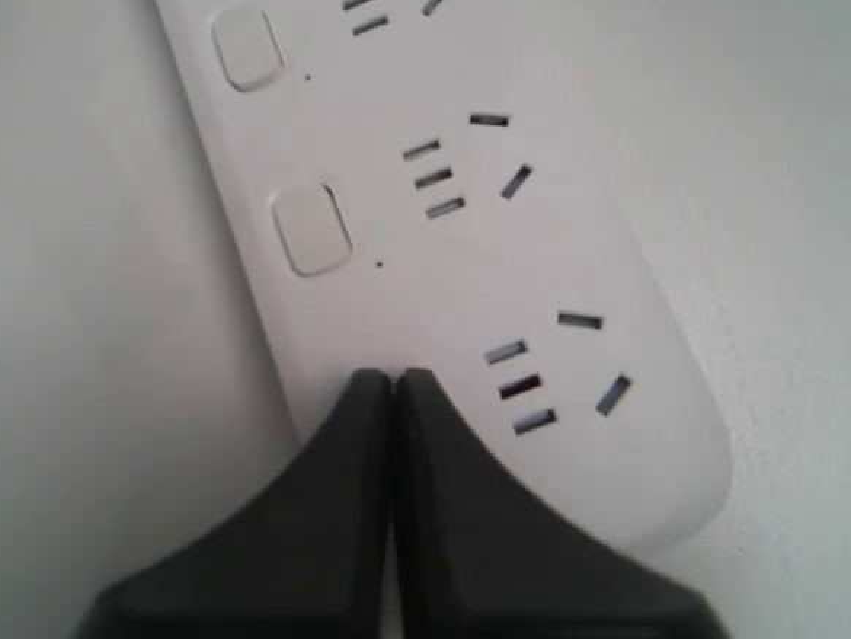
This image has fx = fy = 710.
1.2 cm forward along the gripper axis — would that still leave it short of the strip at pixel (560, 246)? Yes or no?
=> Yes
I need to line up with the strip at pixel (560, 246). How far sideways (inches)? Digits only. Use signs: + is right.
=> +1.2
